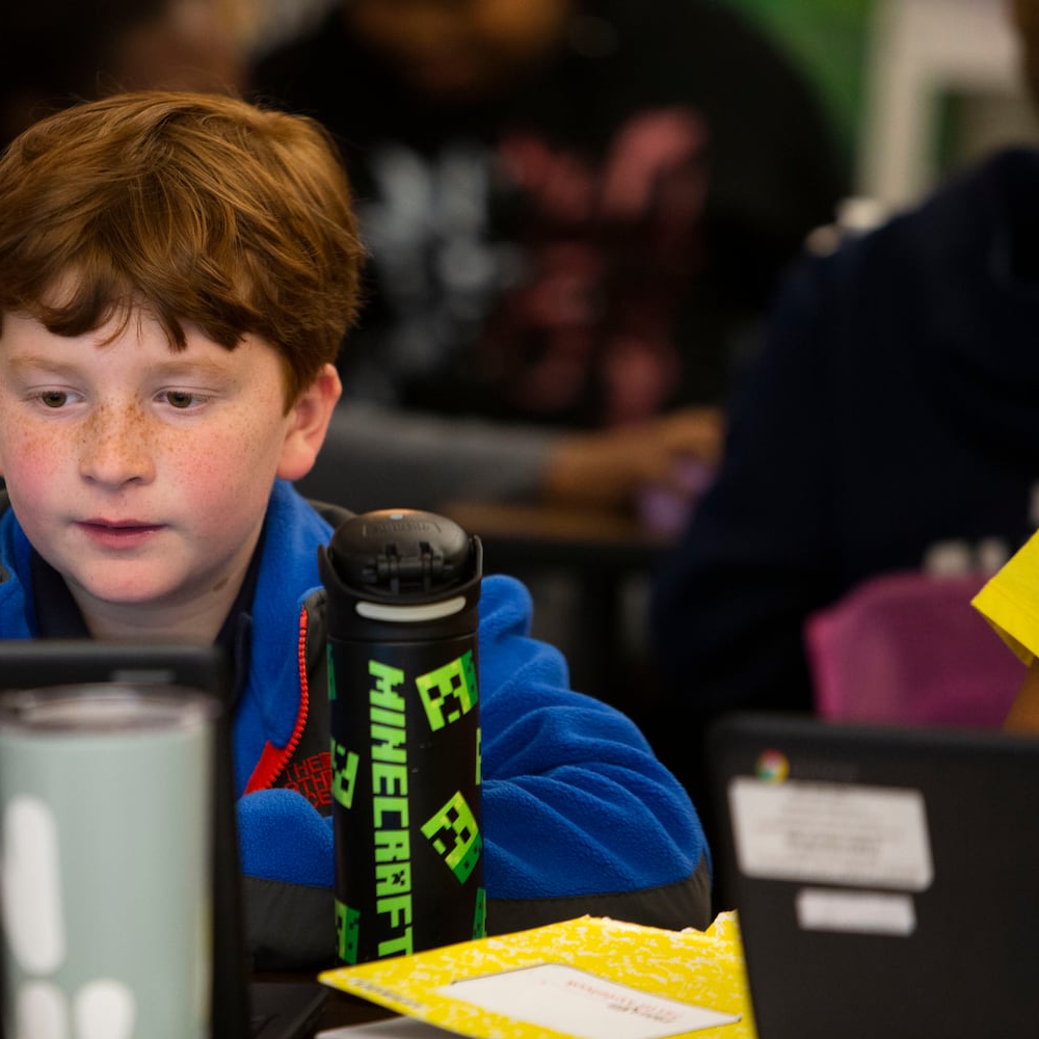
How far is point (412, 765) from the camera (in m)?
2.449
